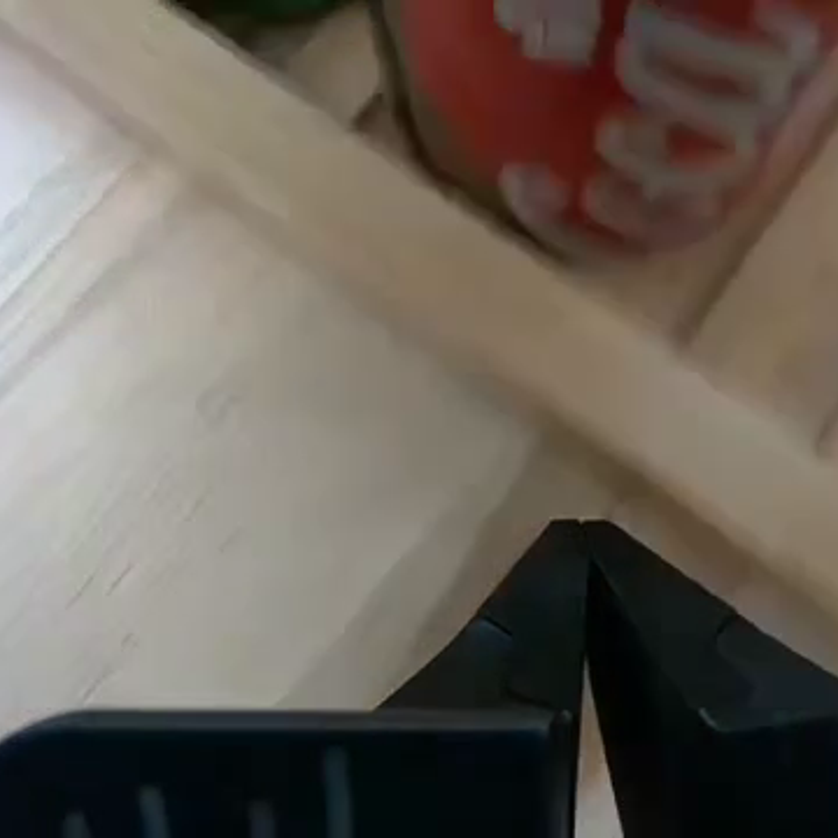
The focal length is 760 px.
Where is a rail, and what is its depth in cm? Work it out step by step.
Pixel: (536, 327)
Edge pixels: (523, 394), (591, 296)
Size in the image = sqrt((591 - 523)^2 + (394 - 296)^2) = 119 px
Real size: about 2.0 cm
Depth = focal length * real size / size in the image = 760 * 2.0 / 119 = 12.8 cm
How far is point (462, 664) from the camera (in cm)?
6.4
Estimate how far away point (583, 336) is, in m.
0.121
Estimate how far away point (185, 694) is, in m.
0.110
